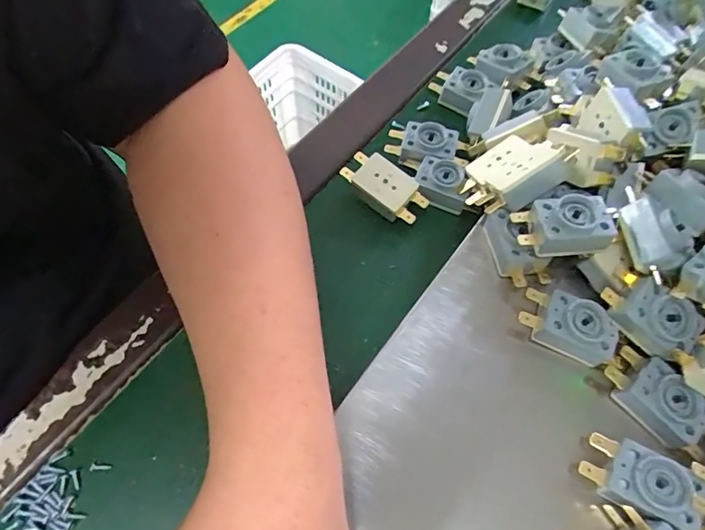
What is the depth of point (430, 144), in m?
0.32
